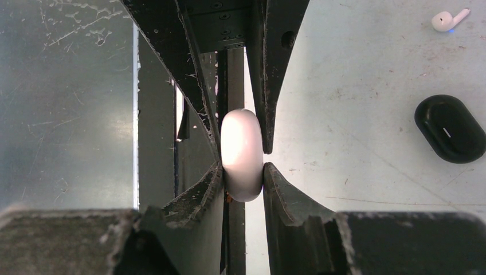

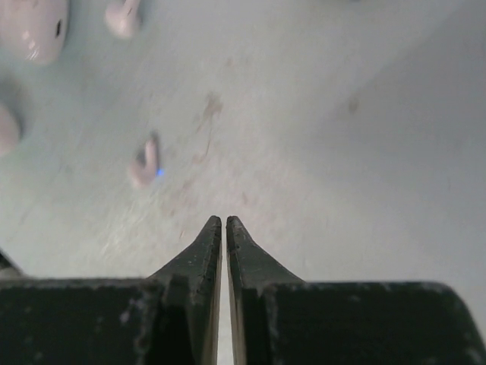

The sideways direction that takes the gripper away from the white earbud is right.
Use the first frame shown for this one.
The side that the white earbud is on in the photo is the right.
